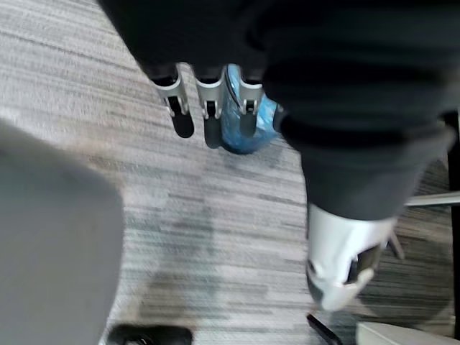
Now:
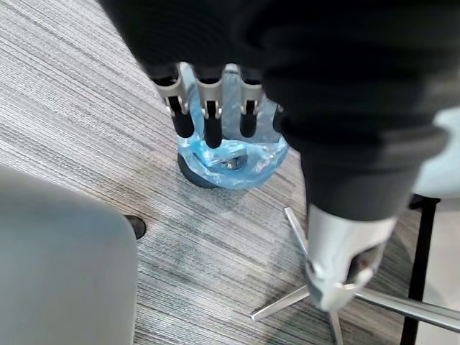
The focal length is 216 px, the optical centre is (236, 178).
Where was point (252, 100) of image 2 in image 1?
on the gripper
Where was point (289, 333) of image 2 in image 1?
hidden
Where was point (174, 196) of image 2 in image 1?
[223, 168]
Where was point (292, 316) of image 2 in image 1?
hidden
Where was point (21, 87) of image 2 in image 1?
[58, 108]
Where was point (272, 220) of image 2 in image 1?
hidden
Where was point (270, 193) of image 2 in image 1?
hidden
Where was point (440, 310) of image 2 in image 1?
out of view
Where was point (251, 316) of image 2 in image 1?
hidden
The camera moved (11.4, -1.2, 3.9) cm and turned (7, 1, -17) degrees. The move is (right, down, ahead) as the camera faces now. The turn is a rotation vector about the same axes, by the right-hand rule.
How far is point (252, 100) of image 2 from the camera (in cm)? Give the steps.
Same point in image 1: it moves with the camera, so can't triangulate
Depth by eye ≈ 15.0 cm
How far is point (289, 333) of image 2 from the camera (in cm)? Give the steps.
Same point in image 1: hidden, so can't triangulate
Depth by eye ≈ 60.2 cm
